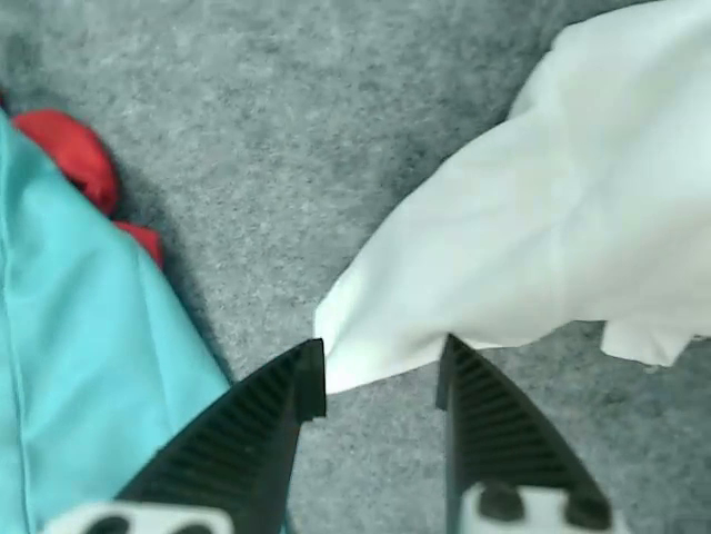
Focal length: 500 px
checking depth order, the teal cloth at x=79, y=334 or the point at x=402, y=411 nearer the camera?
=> the teal cloth at x=79, y=334
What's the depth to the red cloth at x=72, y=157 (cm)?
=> 16.2 cm
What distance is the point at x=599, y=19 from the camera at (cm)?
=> 14.7 cm
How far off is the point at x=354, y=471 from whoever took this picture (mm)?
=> 196 mm
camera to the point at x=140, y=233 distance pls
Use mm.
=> 169 mm
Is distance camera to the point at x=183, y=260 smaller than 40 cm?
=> yes
